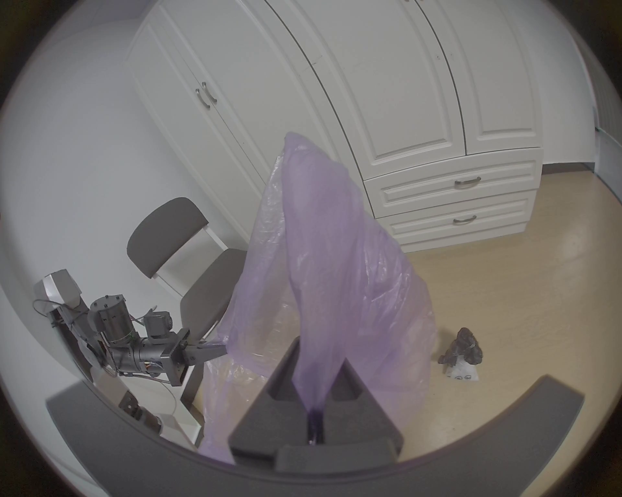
### What is the distance between the camera and the point at (329, 137) in metres? Leave out the unit.
0.518

### How far are the point at (449, 293) and the point at (329, 137) from each other in metres? Leave out the unit.
0.759

### Of the two, the point at (449, 293) and the point at (225, 256), which one is farther back?
point at (225, 256)

